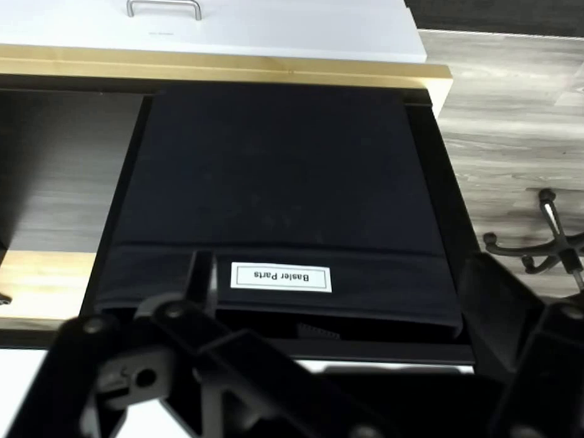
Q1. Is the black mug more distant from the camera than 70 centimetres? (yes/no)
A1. I'd need a view that shows the black mug, and this one doesn't.

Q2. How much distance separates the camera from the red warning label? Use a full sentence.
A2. I'd need a view that shows the red warning label, and this one doesn't.

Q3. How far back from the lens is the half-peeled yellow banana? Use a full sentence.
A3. I can't answer that: there isn't a half-peeled yellow banana in the photo.

